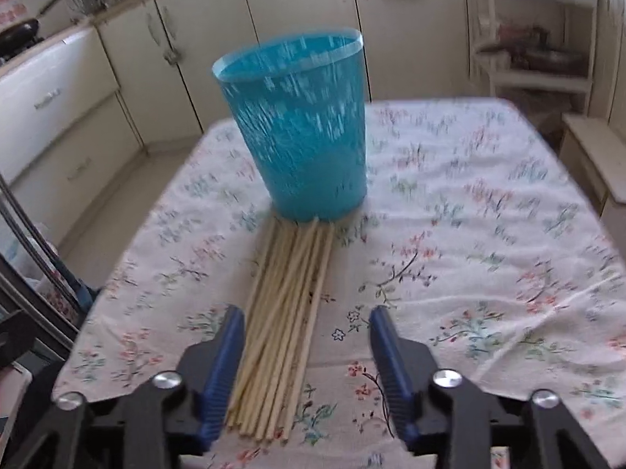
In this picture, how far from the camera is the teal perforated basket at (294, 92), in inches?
9.0 inches
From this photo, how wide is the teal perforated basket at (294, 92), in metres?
0.106 metres
